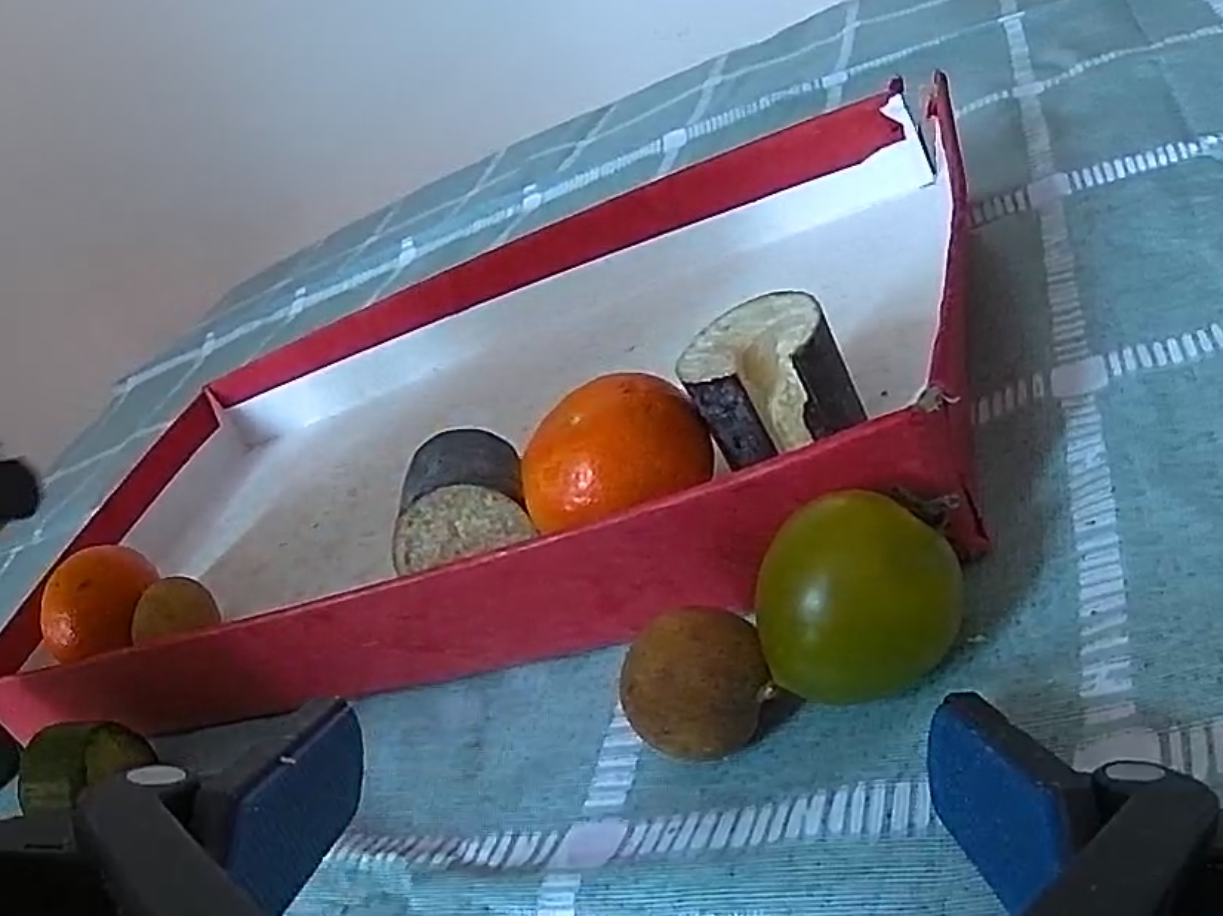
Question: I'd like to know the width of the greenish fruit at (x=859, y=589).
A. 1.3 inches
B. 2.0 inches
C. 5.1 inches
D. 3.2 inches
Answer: A. 1.3 inches

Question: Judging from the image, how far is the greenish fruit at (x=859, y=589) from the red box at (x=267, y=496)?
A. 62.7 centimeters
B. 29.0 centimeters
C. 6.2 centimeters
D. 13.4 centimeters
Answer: B. 29.0 centimeters

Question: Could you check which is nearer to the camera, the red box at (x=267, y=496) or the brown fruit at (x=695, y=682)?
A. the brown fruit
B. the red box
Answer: A. the brown fruit

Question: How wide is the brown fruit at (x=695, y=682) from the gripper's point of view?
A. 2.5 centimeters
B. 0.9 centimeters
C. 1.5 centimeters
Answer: A. 2.5 centimeters

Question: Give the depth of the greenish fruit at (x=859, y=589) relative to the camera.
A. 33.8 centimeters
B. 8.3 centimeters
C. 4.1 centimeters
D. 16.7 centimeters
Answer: D. 16.7 centimeters

